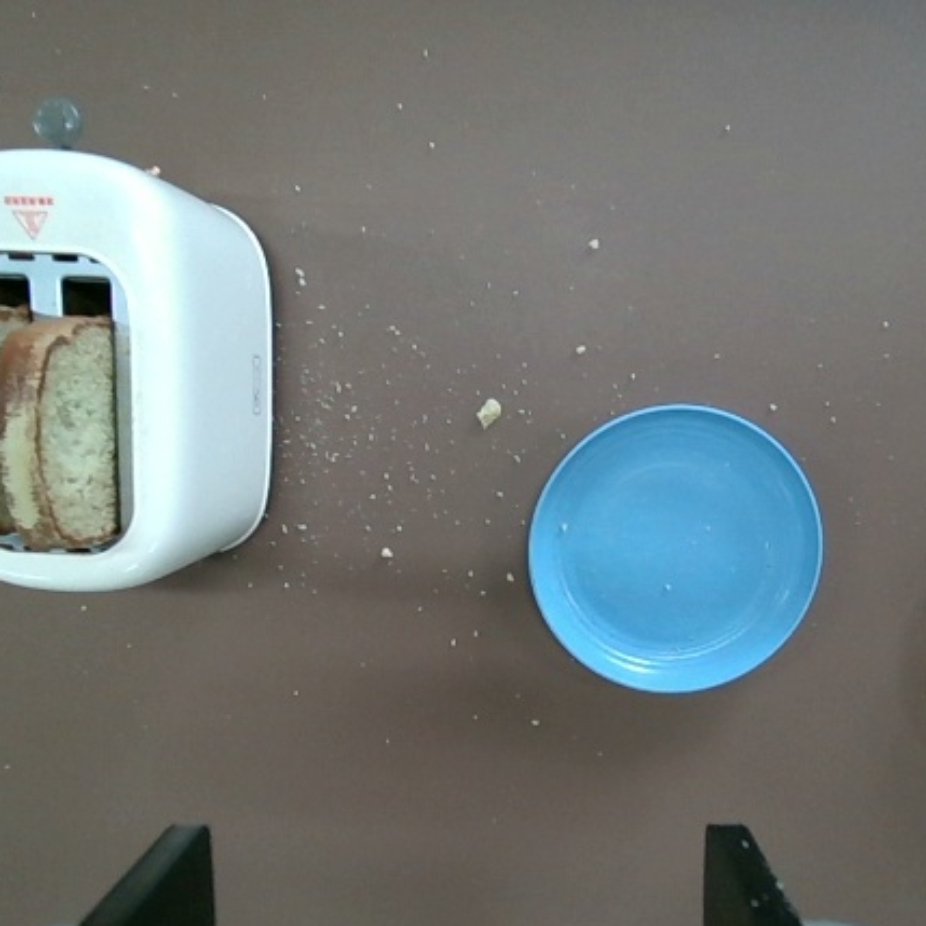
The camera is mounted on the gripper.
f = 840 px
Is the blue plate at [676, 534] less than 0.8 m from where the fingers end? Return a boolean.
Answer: True
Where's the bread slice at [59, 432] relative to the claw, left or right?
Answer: left
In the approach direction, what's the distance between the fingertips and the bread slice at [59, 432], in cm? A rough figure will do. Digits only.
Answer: 22
